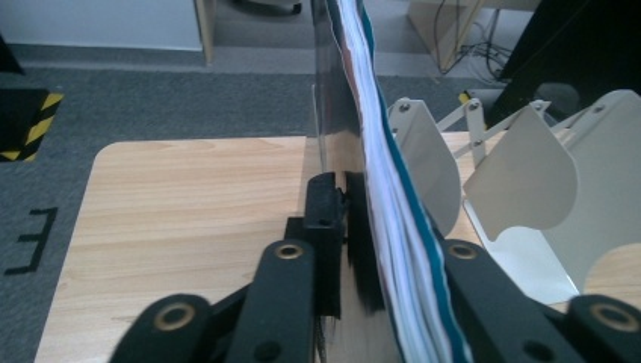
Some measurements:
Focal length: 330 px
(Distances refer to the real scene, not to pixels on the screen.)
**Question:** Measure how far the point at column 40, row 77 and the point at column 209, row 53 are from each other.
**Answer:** 681 mm

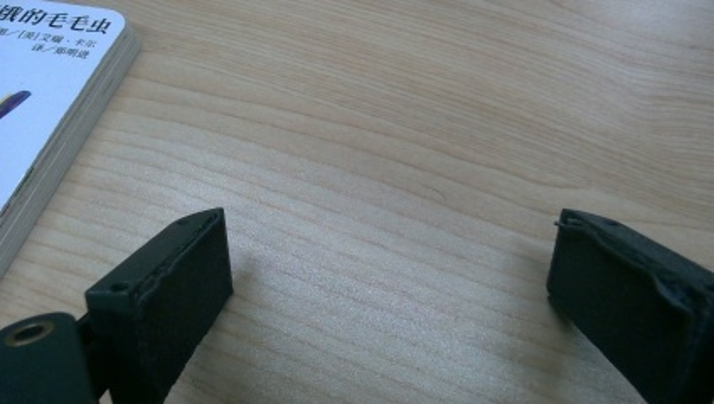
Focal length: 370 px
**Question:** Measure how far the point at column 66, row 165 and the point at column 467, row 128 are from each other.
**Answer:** 130 mm

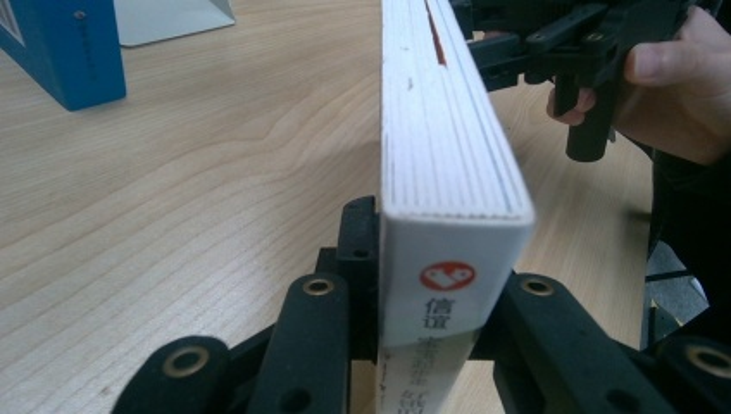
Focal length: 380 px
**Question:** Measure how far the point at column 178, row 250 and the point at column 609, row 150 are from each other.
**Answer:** 408 mm

